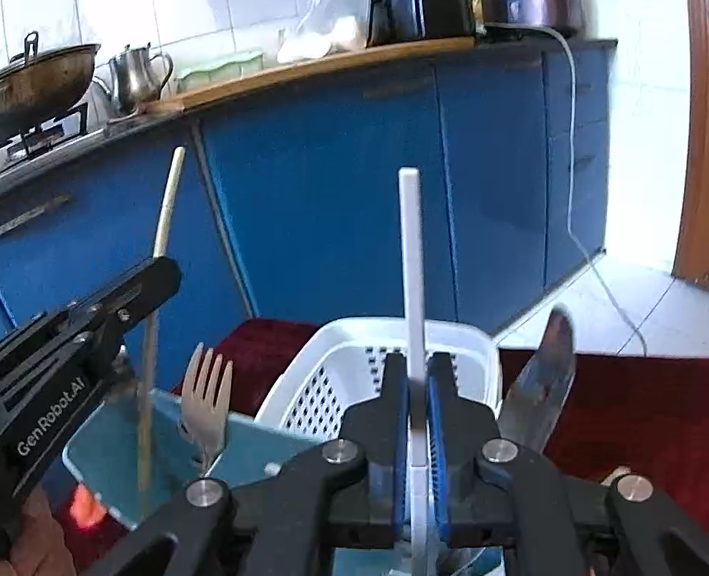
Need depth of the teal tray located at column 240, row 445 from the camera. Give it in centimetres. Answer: 18.2 centimetres.
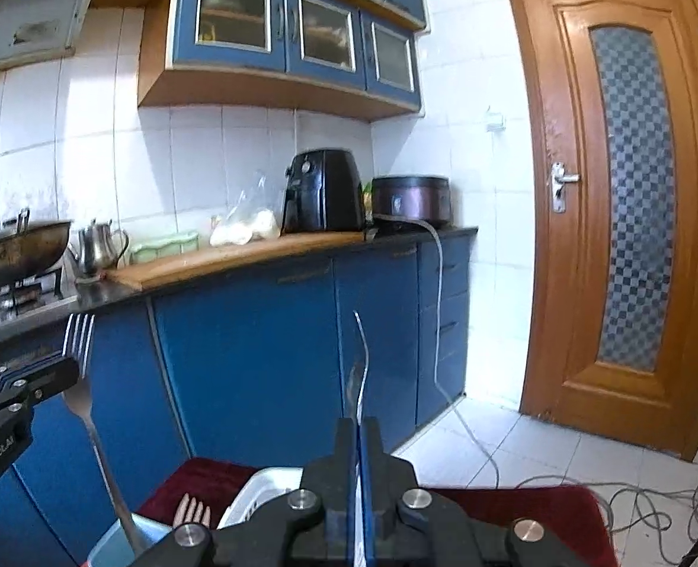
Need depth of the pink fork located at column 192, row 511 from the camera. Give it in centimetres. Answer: 35.1 centimetres.
